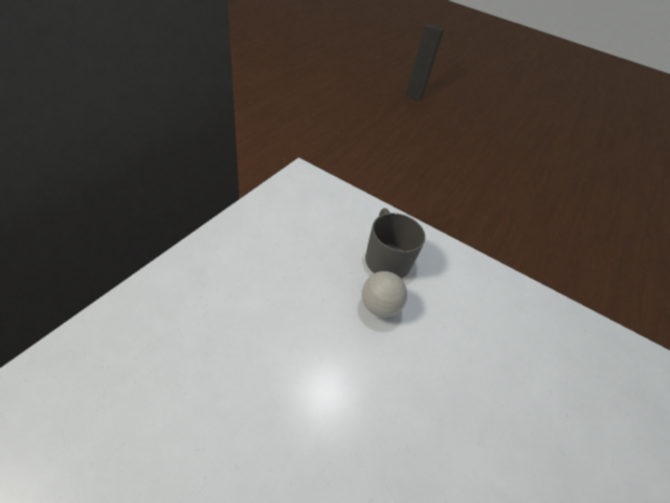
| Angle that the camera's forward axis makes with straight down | 43 deg |
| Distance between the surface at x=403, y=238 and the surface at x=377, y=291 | 15.7 centimetres |
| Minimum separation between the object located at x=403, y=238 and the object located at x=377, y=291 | 2.2 centimetres |
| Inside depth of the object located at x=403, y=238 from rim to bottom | 6.9 centimetres |
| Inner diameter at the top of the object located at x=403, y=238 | 8.0 centimetres |
